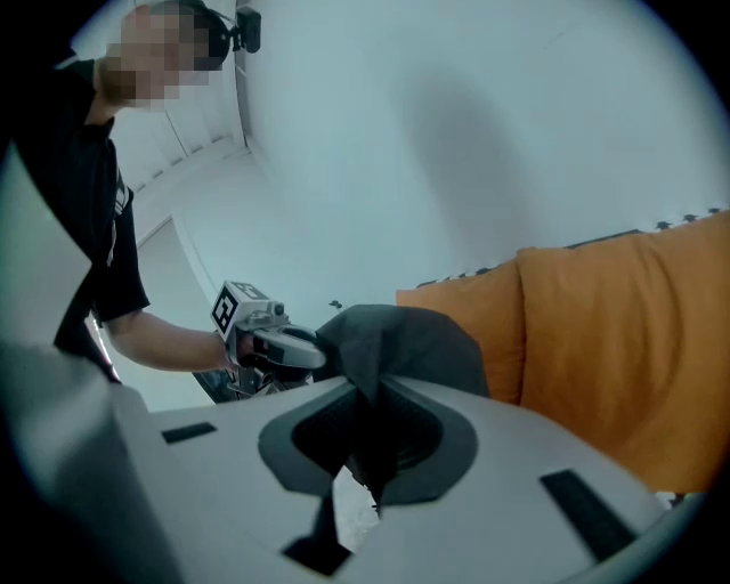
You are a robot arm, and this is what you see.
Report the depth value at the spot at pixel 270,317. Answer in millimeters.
234 mm
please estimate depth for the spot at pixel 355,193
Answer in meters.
0.739 m
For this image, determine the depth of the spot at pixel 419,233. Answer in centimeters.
61.0 cm
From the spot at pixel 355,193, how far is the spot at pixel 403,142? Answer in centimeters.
35.5 cm
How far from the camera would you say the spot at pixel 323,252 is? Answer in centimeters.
141.0 cm
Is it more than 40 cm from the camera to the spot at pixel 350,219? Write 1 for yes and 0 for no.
1
